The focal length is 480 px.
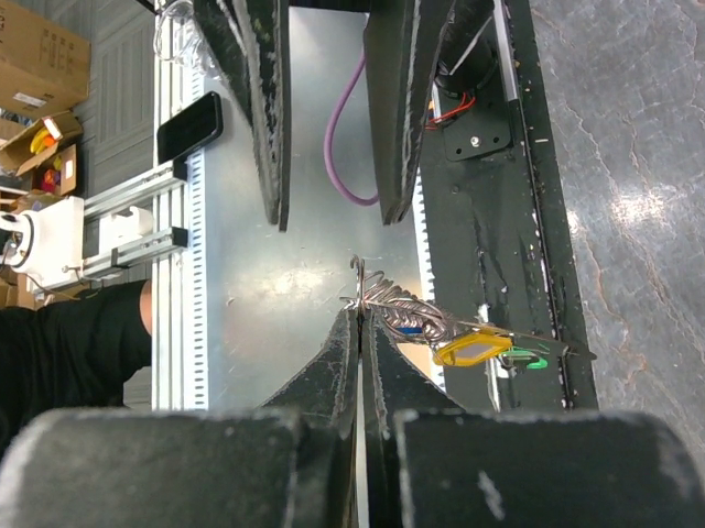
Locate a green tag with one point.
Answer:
[525, 359]

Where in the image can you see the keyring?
[393,298]

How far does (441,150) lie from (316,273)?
0.691 ft

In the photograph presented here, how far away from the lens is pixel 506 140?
0.472 m

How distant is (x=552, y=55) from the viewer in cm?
46.5

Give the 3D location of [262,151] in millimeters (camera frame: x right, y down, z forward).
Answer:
(-21, -26, 112)

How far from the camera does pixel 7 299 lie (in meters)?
2.065

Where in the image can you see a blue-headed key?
(410, 330)

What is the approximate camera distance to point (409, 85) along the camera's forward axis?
0.368 feet

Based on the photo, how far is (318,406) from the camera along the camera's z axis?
7.7 cm

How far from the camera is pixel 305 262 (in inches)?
23.80

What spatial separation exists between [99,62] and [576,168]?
9.186 feet

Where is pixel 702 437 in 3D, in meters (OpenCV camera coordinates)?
(0.276, 0.137, 0.362)

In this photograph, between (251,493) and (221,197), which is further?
(221,197)

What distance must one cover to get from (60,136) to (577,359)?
2692 millimetres

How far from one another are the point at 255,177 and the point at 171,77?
29.3 cm

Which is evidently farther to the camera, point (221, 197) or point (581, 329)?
point (221, 197)

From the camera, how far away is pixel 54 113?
254.2cm

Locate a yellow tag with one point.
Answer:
[469, 351]

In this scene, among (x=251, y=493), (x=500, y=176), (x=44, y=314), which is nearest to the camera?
(x=251, y=493)

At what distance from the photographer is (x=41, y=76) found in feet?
7.858
